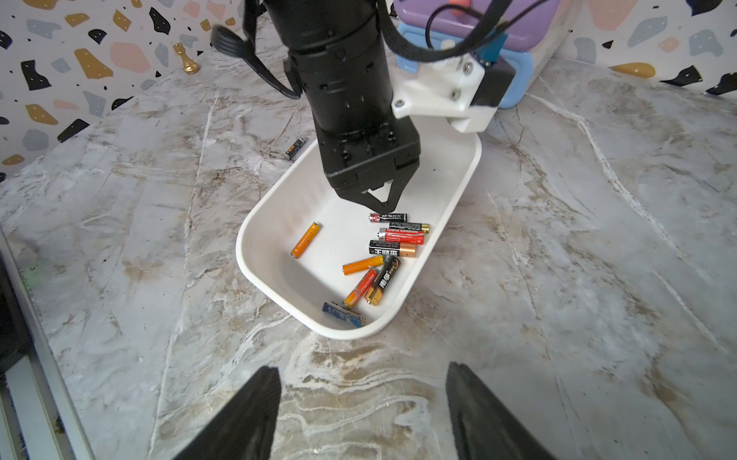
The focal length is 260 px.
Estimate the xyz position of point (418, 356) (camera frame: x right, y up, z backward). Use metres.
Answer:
(0.045, -0.106, -0.236)

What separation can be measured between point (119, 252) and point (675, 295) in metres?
0.598

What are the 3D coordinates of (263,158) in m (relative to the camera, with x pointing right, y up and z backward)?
(-0.154, 0.097, -0.382)

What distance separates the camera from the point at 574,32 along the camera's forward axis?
0.419m

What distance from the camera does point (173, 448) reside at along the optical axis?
22.2cm

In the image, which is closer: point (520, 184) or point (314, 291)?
point (314, 291)

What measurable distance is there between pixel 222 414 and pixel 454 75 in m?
0.210

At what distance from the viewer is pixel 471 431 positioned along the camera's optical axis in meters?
0.080

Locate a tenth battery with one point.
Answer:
(296, 148)

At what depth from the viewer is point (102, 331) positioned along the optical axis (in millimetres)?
280

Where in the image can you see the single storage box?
(445, 178)

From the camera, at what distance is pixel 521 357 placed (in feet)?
0.747

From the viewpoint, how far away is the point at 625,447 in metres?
0.194

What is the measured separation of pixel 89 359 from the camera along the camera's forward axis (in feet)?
0.876

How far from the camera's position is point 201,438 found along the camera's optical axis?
0.062m

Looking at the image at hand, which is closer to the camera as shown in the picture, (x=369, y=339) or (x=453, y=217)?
(x=369, y=339)

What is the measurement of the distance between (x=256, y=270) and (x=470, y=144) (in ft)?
0.803

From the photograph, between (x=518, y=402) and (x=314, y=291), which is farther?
(x=314, y=291)

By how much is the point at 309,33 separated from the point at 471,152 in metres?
0.204
